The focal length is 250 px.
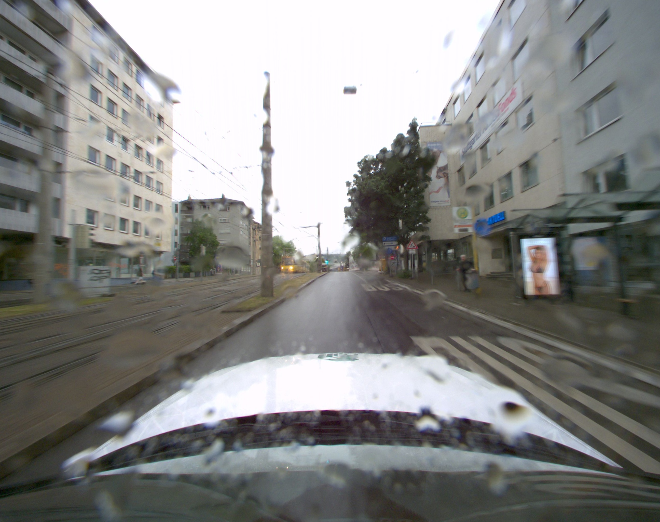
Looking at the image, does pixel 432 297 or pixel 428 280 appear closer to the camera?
pixel 432 297

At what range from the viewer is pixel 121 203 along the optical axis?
24513 mm

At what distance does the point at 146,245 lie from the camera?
27.5m

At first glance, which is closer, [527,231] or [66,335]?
[66,335]

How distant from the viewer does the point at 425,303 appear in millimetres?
8546

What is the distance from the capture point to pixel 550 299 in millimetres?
7216

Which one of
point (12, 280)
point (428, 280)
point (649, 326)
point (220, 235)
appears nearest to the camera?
point (649, 326)

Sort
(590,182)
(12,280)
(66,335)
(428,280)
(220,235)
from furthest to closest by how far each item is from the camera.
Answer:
(220,235)
(12,280)
(428,280)
(590,182)
(66,335)

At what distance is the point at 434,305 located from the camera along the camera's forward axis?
8.17m

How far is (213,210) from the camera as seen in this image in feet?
190

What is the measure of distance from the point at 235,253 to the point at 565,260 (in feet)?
193

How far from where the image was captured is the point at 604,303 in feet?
22.8

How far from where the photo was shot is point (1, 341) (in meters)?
4.97

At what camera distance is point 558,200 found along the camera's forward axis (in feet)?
36.9

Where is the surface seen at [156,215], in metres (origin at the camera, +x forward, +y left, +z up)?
(29.23, 21.12, 5.16)

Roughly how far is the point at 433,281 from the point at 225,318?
12.1 meters

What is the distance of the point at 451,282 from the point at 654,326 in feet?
31.0

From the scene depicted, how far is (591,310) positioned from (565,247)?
2076mm

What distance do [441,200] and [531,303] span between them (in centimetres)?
1717

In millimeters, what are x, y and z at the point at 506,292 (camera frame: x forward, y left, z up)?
(9455, -6574, -1257)

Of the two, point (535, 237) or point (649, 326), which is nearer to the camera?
point (649, 326)

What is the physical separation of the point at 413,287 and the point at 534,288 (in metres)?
6.03

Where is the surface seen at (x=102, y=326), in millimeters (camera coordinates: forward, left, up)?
(5963, 5614, -1604)
